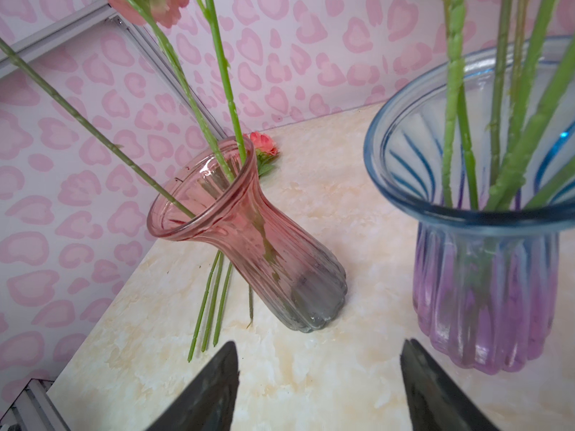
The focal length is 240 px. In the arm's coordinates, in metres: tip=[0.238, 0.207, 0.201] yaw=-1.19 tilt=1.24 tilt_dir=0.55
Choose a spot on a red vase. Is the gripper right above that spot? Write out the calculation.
Red vase: pixel (293, 271)
Where the gripper would land: (408, 408)
Offset right in the picture ≈ -0.069 m
Offset up in the picture ≈ 0.098 m
Picture right, in the arm's axes = (cos(yaw), sin(yaw)) = (cos(-1.19), sin(-1.19)) = (0.372, -0.928)
Picture up, in the arm's axes = (-sin(yaw), cos(yaw)) = (0.928, 0.372)
Move = offset right * picture right + offset up * picture up = -0.069 * (0.372, -0.928) + 0.098 * (0.928, 0.372) = (0.065, 0.100) m
Target = tip + move = (0.238, 0.207) + (0.065, 0.100) = (0.303, 0.307) m
Distance to move = sqrt(0.065^2 + 0.100^2) = 0.119 m
Lined up (within 0.02 m)? 0.119 >= 0.02, so no
